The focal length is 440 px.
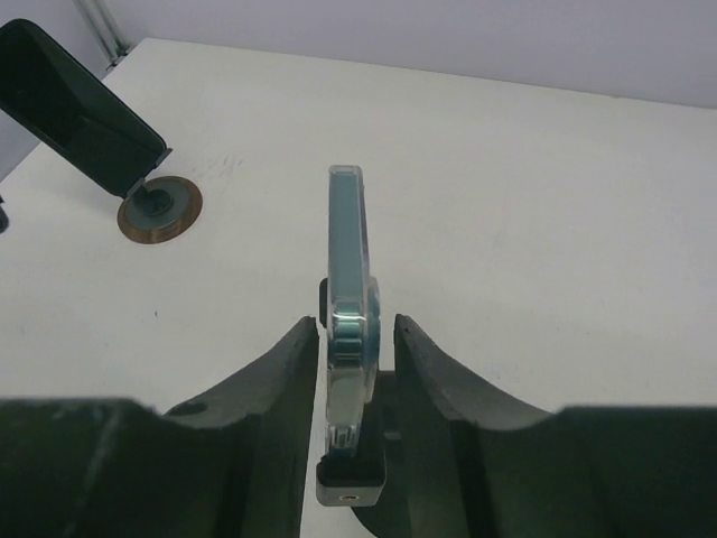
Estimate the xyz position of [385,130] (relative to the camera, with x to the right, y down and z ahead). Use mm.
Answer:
(32, -177, 535)

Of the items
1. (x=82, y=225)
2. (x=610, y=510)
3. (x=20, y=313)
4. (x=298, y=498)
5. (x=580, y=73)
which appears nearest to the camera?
(x=610, y=510)

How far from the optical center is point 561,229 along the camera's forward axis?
0.44 metres

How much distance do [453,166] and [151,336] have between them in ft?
1.19

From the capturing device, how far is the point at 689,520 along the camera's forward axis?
2.9cm

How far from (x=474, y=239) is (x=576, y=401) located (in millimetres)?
175

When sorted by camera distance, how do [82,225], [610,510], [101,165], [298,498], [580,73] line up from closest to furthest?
1. [610,510]
2. [298,498]
3. [101,165]
4. [82,225]
5. [580,73]

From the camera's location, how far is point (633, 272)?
407mm

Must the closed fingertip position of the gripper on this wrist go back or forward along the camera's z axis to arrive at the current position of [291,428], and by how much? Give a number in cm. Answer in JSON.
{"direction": "back", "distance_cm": 4.6}

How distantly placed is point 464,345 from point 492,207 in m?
0.16

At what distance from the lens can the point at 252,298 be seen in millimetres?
420

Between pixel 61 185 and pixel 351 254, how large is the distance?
555 millimetres

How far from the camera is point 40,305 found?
43.3cm

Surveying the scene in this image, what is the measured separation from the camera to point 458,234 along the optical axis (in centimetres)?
44.3

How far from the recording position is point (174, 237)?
1.530ft

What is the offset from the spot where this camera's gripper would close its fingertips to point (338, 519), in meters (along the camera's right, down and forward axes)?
(-0.014, 0.160, 0.166)

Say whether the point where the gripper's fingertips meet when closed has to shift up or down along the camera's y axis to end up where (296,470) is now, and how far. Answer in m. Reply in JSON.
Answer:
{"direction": "down", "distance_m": 0.032}

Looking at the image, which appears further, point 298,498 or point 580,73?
point 580,73

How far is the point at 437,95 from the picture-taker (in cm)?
56.4

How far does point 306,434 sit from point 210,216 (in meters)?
0.40

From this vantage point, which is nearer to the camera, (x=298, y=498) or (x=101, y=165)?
(x=298, y=498)

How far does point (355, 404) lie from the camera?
125mm

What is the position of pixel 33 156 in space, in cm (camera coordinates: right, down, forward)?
(-42.3, -15.3, 55.9)

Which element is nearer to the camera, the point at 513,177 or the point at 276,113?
the point at 513,177

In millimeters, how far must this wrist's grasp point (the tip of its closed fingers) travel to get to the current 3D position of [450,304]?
267

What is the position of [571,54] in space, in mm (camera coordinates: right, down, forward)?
(255, -265, 520)

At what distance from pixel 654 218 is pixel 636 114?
16.2 centimetres
